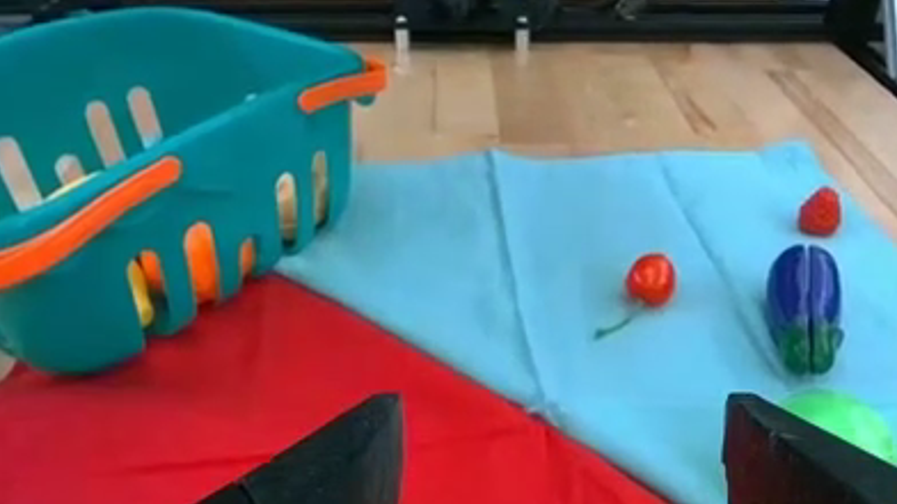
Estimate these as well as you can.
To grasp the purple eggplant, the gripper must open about 3.0 cm.
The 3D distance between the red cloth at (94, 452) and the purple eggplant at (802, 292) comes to 30.2 cm.
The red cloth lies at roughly 27.8 cm from the camera.
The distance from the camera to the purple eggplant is 33.6 cm.
